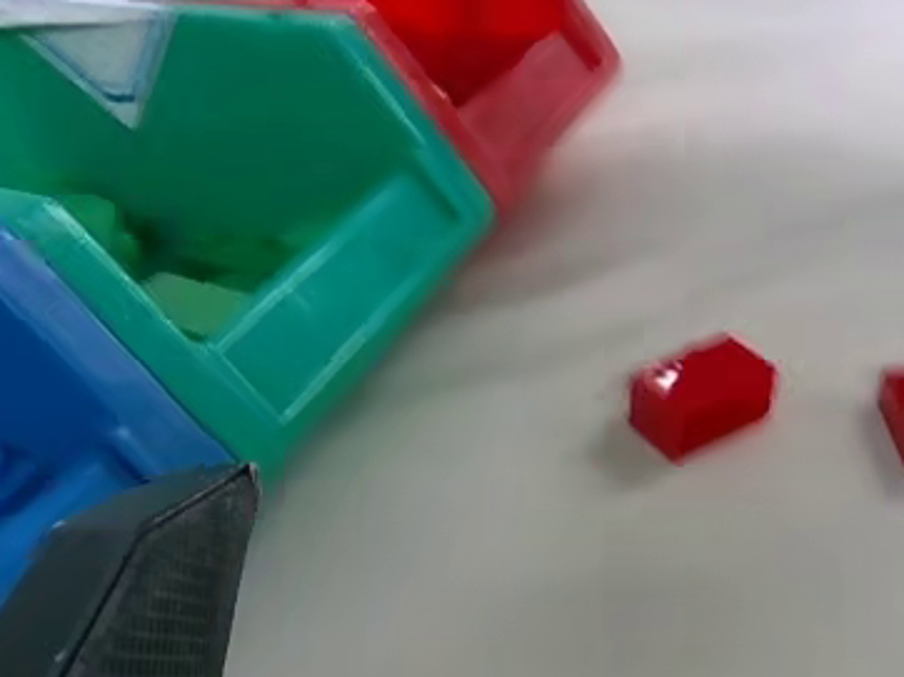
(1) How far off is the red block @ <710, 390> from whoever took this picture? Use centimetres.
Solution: Depth: 23.5 centimetres.
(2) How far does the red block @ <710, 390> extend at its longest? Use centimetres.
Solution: Probably 3.6 centimetres.
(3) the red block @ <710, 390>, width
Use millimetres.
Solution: Probably around 23 millimetres.
